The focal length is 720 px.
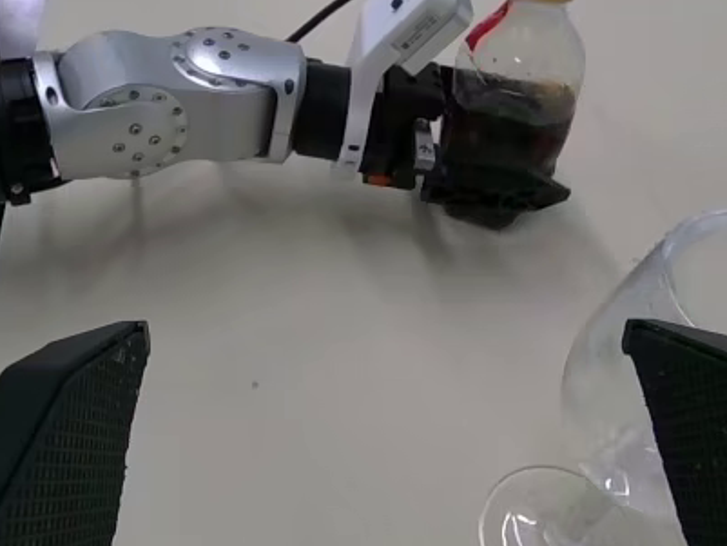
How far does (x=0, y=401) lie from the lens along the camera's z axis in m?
0.070

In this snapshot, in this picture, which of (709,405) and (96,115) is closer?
(709,405)

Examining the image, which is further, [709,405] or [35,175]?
[35,175]

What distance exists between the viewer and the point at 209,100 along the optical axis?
0.327m

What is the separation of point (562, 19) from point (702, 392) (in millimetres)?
294

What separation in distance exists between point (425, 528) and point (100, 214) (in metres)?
0.250

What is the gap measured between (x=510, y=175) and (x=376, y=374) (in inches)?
4.97

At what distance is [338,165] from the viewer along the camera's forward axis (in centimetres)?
36.9

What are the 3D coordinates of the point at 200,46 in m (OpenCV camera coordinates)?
(-0.078, -0.107, 0.333)

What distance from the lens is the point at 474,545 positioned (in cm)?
30.3

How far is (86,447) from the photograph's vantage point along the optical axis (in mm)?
76

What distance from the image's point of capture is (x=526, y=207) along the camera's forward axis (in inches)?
15.91

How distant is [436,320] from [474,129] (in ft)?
0.327

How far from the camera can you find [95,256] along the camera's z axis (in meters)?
0.386

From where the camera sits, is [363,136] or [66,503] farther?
[363,136]

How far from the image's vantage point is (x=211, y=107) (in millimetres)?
330

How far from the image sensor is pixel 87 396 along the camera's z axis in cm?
7.8

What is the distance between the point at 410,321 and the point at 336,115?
0.113m

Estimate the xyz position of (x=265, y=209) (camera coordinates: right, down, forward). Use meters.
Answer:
(-0.058, -0.037, 0.418)

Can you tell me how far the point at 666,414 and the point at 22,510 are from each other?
0.080 m

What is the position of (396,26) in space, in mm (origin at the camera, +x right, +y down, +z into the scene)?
(14, -110, 320)
